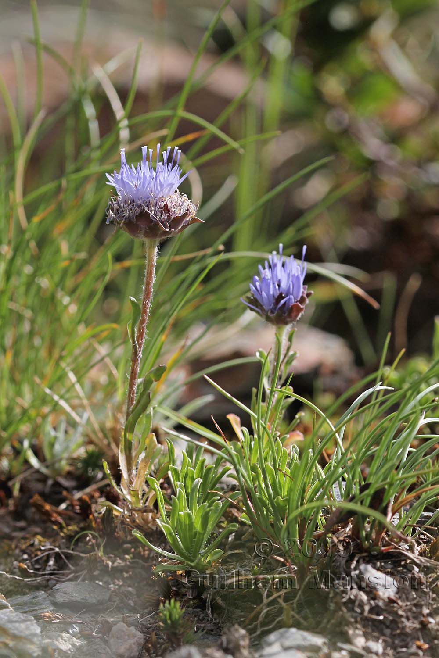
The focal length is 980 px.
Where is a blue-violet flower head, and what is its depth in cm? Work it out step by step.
Position in the image: (151, 196)
Endpoints: (142, 147), (158, 239)
Span in the image = sqrt((158 - 142)^2 + (239 - 147)^2) = 93 px
Actual span ≈ 1.8 cm
Distance from the camera = focal length * actual span / span in the image = 980 * 1.8 / 93 = 19.0 cm
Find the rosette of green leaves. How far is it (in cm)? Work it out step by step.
Position in the image: (189, 526)
Endpoints: (183, 483), (192, 567)
Span in the image = sqrt((192 - 183)^2 + (567 - 483)^2) = 84 px
Actual span ≈ 1.7 cm
Distance from the camera = focal length * actual span / span in the image = 980 * 1.7 / 84 = 19.8 cm
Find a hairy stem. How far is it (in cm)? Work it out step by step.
Position in the image: (142, 322)
Endpoints: (127, 416), (154, 240)
Span in the image = sqrt((154 - 127)^2 + (416 - 240)^2) = 178 px
Actual span ≈ 3.7 cm
Distance from the camera = focal length * actual span / span in the image = 980 * 3.7 / 178 = 20.4 cm
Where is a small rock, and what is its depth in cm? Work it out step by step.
Position in the image: (80, 594)
Endpoints: (51, 593), (109, 595)
Span in the image = sqrt((109 - 51)^2 + (595 - 593)^2) = 58 px
Actual span ≈ 1.2 cm
Distance from the camera = focal length * actual span / span in the image = 980 * 1.2 / 58 = 20.3 cm
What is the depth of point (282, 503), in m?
0.193
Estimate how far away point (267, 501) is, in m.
0.195
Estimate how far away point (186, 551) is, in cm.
19.5
